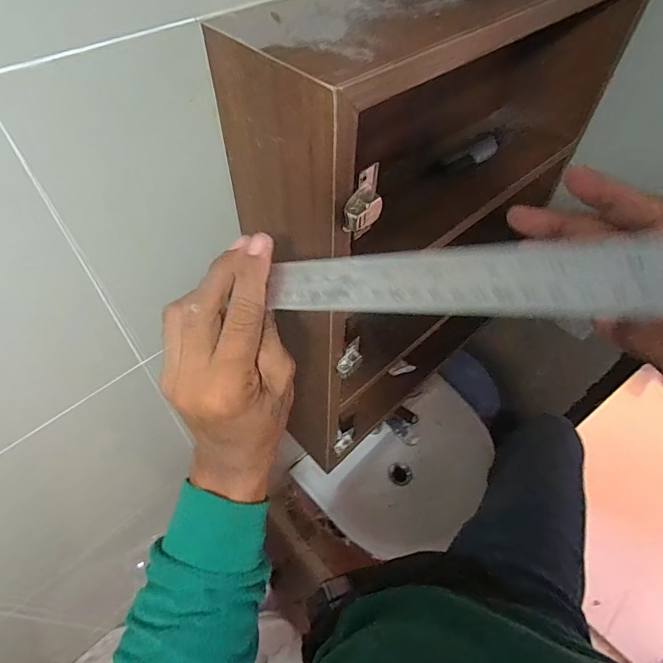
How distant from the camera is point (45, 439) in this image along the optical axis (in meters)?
0.57

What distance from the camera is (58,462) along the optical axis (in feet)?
1.95

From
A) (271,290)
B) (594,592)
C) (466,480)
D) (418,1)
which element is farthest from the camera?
(594,592)

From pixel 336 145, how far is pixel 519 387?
98.9 centimetres

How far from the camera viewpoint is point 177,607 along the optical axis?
28.1 centimetres

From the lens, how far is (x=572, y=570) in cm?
52.2

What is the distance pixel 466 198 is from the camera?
60.0 cm

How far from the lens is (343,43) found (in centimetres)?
27.2

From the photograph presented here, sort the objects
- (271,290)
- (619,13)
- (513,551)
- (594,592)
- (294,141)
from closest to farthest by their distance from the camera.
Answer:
(271,290)
(294,141)
(619,13)
(513,551)
(594,592)

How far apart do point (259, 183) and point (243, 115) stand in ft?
0.19

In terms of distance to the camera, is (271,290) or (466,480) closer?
(271,290)

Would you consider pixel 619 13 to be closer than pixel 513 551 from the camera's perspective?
Yes

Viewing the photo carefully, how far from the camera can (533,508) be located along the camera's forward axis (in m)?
0.58

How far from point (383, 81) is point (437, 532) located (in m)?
1.13

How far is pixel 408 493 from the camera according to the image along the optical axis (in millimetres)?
1140

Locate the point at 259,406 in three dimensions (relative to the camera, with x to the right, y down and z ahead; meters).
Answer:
(-0.044, 0.045, 0.267)

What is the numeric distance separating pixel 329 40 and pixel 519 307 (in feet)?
0.72

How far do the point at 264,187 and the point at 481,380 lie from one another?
92.0 centimetres

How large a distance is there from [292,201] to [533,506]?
19.95 inches

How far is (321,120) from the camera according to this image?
0.856ft

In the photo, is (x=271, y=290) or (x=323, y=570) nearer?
(x=271, y=290)

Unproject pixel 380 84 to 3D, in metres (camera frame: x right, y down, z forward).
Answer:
(0.030, -0.152, 0.259)

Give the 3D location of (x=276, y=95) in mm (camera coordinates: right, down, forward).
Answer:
(-36, -157, 278)
